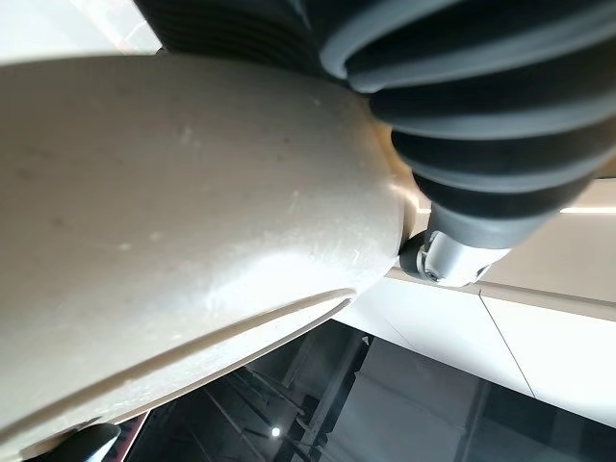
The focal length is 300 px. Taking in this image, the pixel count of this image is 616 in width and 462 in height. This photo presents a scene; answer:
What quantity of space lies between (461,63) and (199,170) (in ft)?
0.18

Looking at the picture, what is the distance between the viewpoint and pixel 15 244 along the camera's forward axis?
0.06 metres

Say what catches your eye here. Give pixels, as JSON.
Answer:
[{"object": "plate", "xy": [174, 242]}]

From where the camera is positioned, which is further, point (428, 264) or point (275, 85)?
point (428, 264)

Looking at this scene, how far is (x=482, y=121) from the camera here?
0.184 ft

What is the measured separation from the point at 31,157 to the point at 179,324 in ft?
0.15

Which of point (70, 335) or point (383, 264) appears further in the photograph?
point (383, 264)

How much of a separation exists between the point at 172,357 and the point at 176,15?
0.08 m

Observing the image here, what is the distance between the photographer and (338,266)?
103mm

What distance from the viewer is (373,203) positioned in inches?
3.95

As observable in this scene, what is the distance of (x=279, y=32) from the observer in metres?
0.07

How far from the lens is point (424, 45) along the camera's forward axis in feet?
0.17

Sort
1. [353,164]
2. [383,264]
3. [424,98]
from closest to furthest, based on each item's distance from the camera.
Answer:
1. [424,98]
2. [353,164]
3. [383,264]

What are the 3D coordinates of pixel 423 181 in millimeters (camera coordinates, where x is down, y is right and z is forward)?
(-18, 29, 82)

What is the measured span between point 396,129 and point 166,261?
60 millimetres

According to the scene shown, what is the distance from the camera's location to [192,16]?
0.07 metres

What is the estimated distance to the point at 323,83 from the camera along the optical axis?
80mm

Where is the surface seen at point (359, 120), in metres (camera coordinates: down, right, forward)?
(-0.038, 0.013, 0.089)
